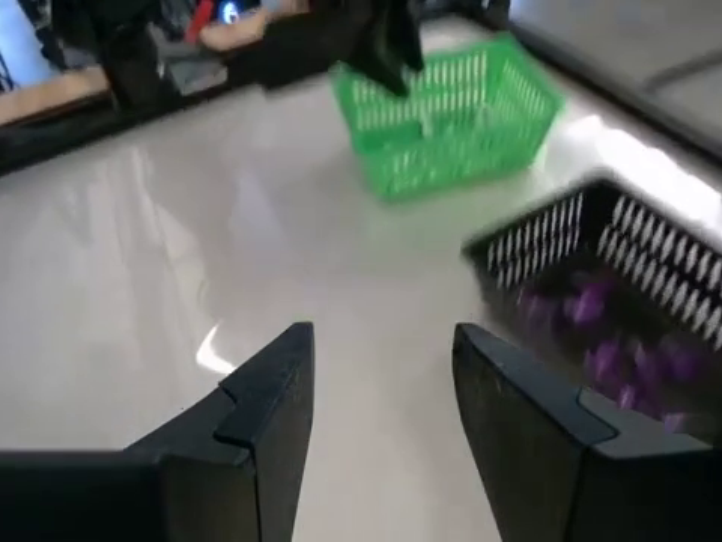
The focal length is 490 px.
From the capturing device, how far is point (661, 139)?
393 mm

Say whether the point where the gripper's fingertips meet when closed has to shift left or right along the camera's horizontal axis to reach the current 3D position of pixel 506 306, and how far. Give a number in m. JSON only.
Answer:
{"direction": "right", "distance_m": 0.068}

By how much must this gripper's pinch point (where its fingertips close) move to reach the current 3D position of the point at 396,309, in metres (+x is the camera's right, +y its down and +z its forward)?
(0.015, 0.007, 0.206)

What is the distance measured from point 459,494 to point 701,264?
176mm

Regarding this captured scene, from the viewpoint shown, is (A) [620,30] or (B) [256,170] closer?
(B) [256,170]

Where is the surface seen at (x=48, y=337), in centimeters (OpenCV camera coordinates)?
(-21.4, 4.6, 32.8)

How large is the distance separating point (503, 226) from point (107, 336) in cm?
26.4

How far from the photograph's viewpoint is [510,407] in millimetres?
80

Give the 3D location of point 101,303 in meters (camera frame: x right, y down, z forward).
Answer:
(-0.185, 0.023, 0.343)

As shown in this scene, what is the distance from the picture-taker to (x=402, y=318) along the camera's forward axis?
310 mm

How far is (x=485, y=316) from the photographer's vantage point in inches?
11.96

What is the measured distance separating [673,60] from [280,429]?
2324 mm

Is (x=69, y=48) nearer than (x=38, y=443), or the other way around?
(x=38, y=443)

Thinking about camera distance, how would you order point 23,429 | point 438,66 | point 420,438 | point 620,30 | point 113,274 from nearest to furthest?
point 420,438, point 23,429, point 113,274, point 438,66, point 620,30

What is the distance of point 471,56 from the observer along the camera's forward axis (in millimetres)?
406

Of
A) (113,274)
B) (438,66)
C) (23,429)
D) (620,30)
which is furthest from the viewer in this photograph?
(620,30)

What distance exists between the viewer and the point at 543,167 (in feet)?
1.265

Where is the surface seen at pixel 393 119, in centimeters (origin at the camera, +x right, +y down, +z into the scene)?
(2.8, -13.2, 42.6)

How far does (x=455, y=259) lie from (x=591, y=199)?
92 millimetres

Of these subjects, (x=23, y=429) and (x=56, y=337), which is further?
(x=56, y=337)

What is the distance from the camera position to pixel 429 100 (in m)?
0.423

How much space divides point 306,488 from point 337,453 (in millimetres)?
23

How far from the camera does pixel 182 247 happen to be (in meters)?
0.370

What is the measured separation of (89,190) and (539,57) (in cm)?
44.5

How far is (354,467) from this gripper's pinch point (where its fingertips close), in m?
0.169

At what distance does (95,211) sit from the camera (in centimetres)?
41.0

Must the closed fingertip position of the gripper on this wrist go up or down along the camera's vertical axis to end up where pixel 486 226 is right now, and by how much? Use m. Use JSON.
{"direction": "up", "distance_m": 0.049}
